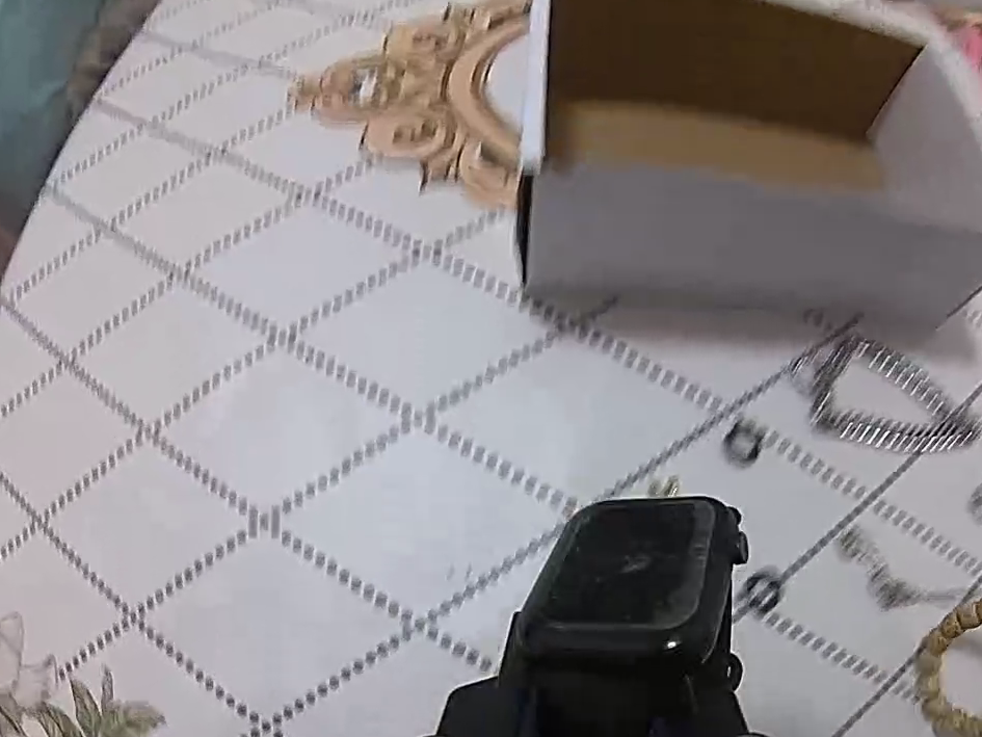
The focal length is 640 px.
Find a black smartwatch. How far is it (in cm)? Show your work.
Location: (624, 622)
Endpoints: (510, 641), (690, 704)
Size in the image = sqrt((690 - 510)^2 + (704 - 641)^2) = 191 px
Physical size ≈ 2.9 cm
Depth = focal length * physical size / size in the image = 640 * 2.9 / 191 = 9.7 cm
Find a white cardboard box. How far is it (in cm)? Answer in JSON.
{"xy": [716, 148], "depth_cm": 24.8}
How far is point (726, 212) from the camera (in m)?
0.19
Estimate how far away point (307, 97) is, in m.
0.24
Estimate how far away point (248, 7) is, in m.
0.26
